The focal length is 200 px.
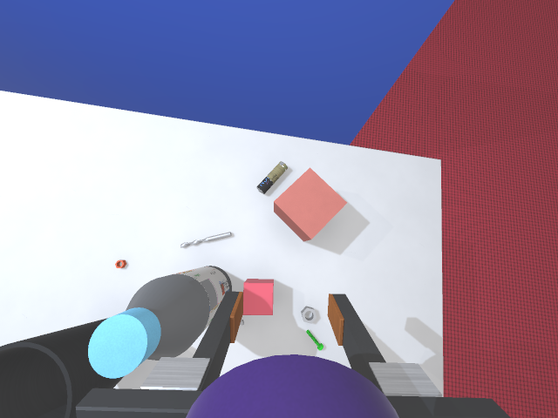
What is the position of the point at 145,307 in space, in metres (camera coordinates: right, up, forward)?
(-0.083, -0.061, 0.124)

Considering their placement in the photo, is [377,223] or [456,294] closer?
[377,223]

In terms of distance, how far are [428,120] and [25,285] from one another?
1660mm

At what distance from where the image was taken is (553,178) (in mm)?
1143

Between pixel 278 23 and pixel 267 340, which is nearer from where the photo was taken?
pixel 267 340

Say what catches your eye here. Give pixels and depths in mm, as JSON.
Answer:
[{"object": "block", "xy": [308, 205], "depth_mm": 217}, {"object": "bottle", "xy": [159, 320], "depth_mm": 122}, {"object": "battery", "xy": [272, 178], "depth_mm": 268}, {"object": "bolt", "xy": [315, 340], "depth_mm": 237}, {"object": "cup", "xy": [44, 379], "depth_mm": 180}, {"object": "nut", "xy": [311, 318], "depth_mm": 243}]

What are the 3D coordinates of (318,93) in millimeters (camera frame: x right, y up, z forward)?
(114, 332, 574)

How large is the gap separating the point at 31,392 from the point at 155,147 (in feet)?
0.897

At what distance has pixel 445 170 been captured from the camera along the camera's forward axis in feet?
3.722

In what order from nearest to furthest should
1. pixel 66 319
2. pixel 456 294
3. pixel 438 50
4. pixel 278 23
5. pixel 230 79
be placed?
pixel 66 319 < pixel 278 23 < pixel 230 79 < pixel 456 294 < pixel 438 50

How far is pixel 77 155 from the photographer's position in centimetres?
28.1

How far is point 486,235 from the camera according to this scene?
1065 mm

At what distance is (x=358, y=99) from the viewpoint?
57.3cm

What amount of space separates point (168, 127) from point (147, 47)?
41.0cm

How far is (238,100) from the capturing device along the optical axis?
65.3 centimetres

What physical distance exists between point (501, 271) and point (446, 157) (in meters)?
0.658

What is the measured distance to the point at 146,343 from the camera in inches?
4.12

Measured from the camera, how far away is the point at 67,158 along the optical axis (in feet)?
0.918
